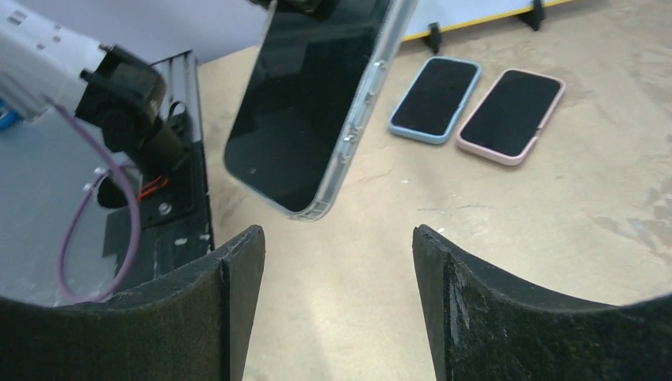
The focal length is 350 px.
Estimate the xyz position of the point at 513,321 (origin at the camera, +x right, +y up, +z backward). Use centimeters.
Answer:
(3.1, -2.3, -6.2)

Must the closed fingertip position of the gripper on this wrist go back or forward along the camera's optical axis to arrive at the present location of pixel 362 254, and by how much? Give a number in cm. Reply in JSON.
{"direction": "forward", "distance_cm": 19.4}

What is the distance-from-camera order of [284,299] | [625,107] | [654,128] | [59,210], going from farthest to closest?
1. [59,210]
2. [625,107]
3. [654,128]
4. [284,299]

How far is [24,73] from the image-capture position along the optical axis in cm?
32.3

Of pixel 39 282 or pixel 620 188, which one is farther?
pixel 39 282

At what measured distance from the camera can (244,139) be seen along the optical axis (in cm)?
16.6

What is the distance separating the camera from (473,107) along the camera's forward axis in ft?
1.402

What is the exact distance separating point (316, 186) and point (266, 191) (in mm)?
29

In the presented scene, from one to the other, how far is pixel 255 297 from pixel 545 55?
0.507 metres

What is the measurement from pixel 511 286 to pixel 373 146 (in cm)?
35.3

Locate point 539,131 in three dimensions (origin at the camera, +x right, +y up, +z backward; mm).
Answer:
(218, 72, -378)

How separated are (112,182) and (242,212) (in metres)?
0.201

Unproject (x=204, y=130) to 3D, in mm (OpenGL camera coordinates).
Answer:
(-204, 97, -508)

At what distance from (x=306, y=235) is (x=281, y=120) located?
229 millimetres

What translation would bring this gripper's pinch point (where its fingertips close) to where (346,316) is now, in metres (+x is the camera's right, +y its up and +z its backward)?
(0.005, -0.093, -0.161)

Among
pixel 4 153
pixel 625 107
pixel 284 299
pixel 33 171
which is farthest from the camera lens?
pixel 4 153

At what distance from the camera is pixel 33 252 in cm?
42.0

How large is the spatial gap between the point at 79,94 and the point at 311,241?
27.3cm

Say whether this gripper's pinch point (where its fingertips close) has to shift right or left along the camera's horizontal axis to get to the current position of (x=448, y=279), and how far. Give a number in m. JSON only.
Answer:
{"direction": "right", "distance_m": 0.032}

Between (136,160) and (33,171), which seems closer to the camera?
(136,160)

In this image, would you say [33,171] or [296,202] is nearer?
[296,202]

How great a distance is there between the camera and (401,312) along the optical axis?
304 mm

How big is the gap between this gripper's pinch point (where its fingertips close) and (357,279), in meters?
0.191

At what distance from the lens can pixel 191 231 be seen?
39.6cm

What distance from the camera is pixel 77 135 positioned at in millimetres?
549

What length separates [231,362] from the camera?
0.341 feet

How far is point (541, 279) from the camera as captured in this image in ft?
0.975
